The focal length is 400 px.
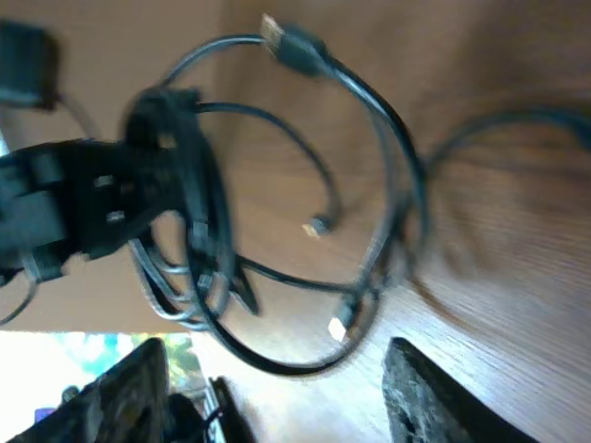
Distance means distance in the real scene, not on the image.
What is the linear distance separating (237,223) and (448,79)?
1.395 feet

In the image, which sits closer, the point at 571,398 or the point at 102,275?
the point at 571,398

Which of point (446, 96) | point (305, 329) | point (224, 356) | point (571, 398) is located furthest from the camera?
point (224, 356)

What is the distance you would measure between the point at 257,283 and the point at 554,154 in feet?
1.213

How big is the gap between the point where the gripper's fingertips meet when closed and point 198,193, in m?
0.128

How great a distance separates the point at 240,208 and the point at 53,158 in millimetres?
394

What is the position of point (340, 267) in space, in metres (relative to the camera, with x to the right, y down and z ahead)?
(0.034, 0.036, 0.313)

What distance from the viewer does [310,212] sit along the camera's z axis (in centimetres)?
36.9

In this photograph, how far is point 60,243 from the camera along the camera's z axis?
0.202 meters

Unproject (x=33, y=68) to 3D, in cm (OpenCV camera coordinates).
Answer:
(-14.0, -8.2, 20.4)

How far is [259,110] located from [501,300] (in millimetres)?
425

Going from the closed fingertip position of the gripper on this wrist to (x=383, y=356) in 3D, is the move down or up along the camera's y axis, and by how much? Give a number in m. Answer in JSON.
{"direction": "down", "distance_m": 0.050}

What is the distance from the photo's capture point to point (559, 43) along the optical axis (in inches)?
6.61

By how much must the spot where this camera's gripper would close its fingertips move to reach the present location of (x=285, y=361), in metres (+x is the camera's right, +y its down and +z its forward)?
(-0.006, 0.103, 0.298)

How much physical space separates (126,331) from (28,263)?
2.530 ft

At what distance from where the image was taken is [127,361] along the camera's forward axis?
2.99 inches

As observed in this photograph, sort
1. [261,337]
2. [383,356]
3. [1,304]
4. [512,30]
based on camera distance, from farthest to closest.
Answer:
[1,304], [261,337], [383,356], [512,30]

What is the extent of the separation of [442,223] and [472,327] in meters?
0.056

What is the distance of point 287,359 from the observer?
389 millimetres

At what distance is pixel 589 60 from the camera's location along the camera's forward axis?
15.7 centimetres

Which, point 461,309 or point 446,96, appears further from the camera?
point 446,96

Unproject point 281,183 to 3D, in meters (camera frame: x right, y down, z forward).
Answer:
(-0.016, -0.042, 0.447)

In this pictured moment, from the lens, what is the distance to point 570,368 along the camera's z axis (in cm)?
15.3

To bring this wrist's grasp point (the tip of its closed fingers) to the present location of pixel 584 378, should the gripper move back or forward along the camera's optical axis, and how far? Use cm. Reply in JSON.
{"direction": "forward", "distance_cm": 5.4}

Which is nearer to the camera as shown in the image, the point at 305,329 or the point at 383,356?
the point at 383,356

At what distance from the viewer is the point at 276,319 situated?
0.423 meters

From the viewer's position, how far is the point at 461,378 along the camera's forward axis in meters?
0.198
